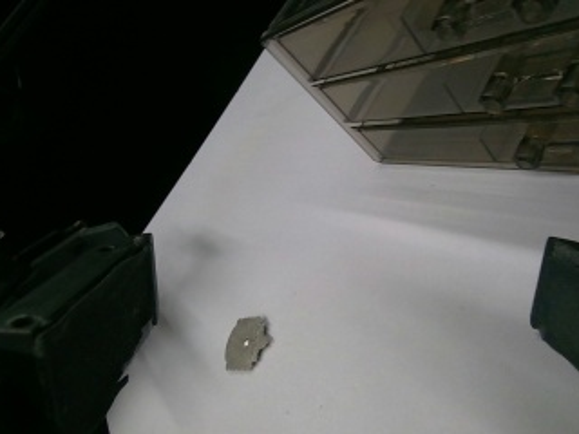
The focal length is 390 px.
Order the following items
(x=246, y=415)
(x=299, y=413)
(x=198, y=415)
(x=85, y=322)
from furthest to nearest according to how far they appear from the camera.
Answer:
(x=198, y=415)
(x=246, y=415)
(x=299, y=413)
(x=85, y=322)

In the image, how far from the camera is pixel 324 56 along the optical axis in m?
0.180

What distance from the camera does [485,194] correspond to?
7.02 inches

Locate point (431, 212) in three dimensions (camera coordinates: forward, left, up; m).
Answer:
(0.197, -0.072, 0.002)

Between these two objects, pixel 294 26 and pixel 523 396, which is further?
pixel 294 26

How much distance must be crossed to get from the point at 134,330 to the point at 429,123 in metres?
0.157

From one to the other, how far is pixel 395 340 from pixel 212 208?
0.271 meters

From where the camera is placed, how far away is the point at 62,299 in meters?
0.061

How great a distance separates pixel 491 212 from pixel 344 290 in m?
0.085

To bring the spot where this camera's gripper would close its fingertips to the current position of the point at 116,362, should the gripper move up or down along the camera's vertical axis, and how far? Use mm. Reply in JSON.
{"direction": "down", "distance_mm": 17}

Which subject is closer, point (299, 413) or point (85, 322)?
point (85, 322)

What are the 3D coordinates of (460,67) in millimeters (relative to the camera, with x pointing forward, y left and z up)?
(141, -62, 55)

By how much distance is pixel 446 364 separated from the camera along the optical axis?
6.02 inches

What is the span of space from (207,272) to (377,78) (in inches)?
9.13

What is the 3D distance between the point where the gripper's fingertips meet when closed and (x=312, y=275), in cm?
13.1

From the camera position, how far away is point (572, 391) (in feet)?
0.392

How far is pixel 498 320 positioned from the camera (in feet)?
0.481

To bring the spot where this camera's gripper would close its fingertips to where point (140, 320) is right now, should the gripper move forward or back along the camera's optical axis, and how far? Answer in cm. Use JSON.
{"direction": "back", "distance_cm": 3.4}

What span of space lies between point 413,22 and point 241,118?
36.8 cm

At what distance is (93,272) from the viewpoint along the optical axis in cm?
6.9

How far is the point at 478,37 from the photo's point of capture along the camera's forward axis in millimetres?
124

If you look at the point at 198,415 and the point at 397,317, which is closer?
the point at 397,317

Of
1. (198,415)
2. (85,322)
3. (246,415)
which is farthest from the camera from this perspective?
(198,415)

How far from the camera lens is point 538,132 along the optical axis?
147 millimetres

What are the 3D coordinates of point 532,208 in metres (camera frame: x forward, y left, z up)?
(0.158, -0.101, 0.003)

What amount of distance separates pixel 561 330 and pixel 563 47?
0.085 metres

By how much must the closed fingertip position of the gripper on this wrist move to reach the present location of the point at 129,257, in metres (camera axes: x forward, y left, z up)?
(-0.037, 0.043, 0.001)
